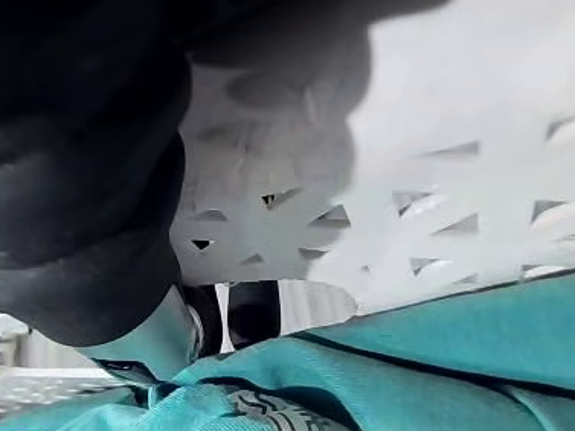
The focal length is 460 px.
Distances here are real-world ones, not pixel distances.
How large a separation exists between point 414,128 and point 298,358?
0.054m

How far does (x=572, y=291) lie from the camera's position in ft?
0.313

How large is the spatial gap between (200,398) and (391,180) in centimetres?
6.1

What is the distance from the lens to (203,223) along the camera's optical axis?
82 millimetres

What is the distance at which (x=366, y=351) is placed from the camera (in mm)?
102

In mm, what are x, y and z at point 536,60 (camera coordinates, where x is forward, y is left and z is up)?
(68, -32, 20)

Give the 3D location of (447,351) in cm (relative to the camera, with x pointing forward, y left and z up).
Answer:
(9.8, -3.3, -2.9)

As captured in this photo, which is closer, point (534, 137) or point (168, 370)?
point (534, 137)

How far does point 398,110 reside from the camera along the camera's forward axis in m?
0.071

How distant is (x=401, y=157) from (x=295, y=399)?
5.7 cm

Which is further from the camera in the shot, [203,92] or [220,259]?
[220,259]

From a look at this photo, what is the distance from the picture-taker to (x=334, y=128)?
7.3 centimetres

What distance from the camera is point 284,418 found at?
0.306 ft

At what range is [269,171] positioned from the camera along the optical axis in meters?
0.076

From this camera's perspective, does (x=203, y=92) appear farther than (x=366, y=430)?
No

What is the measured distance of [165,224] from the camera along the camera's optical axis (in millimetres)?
68

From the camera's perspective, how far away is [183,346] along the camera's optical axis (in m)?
0.096

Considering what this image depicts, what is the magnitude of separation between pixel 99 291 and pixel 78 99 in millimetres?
30

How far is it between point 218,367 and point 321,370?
0.023 metres

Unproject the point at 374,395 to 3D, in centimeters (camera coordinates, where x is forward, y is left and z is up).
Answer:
(9.4, -1.8, -3.7)

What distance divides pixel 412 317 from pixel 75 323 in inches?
2.67
